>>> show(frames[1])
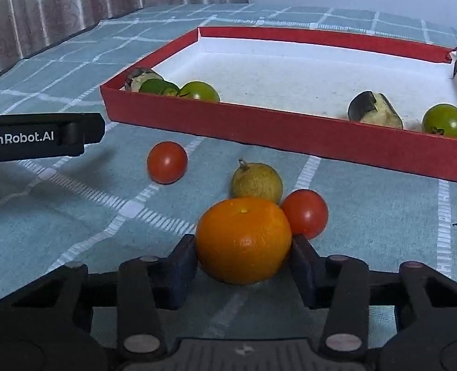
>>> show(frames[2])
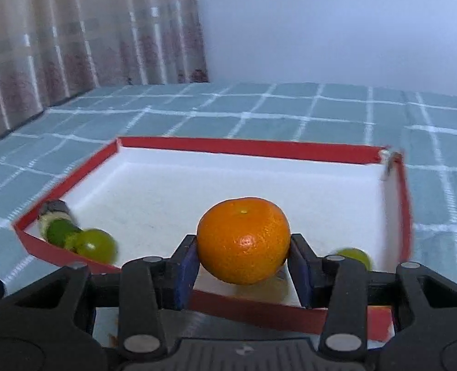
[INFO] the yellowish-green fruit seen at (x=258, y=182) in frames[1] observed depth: 18 cm.
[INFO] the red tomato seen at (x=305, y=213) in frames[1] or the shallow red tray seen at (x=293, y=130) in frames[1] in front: The red tomato.
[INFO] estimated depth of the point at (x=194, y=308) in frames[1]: 15 cm.
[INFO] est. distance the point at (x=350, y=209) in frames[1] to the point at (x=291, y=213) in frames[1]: 5 cm.
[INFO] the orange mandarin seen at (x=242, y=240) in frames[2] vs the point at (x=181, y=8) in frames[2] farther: The point at (x=181, y=8) in frames[2].
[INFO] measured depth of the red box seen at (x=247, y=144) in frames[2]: 36 cm.
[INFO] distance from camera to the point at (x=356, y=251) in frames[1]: 17 cm.
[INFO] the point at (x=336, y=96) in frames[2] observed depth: 55 cm.
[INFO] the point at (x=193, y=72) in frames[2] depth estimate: 143 cm.
